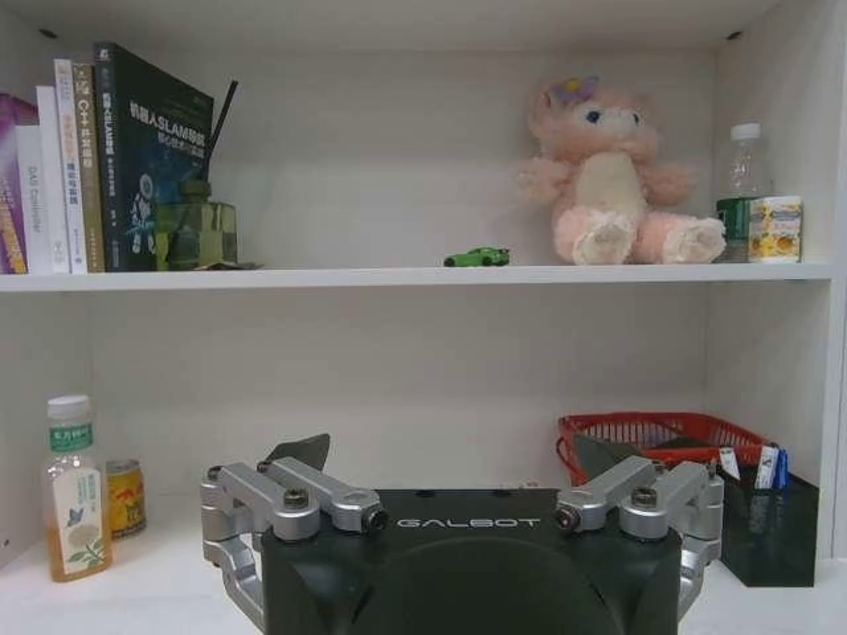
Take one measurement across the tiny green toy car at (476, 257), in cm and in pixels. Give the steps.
Physical size: about 7.5 cm
Edge pixels: (447, 257), (508, 257)
Size in pixels = 508 - 447 = 61 px
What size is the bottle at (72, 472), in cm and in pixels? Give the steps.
Physical size: about 20.6 cm
Edge pixels: (67, 396), (81, 578)
Size in pixels = sqrt((81 - 67)^2 + (578 - 396)^2) = 183 px
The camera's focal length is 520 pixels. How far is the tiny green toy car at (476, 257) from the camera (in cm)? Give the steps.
Depth = focal length * physical size / size in pixels = 520 * 7.5 / 61 = 63.9 cm
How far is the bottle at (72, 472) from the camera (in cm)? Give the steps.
Depth = focal length * physical size / size in pixels = 520 * 20.6 / 183 = 58.5 cm
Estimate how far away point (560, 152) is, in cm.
70.8
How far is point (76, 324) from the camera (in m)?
0.752
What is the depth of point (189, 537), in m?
0.675
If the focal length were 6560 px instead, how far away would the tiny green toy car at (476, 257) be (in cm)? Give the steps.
Depth = focal length * physical size / size in pixels = 6560 * 7.5 / 61 = 806.6 cm
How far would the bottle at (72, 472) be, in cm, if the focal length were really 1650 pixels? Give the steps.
Depth = focal length * physical size / size in pixels = 1650 * 20.6 / 183 = 185.7 cm
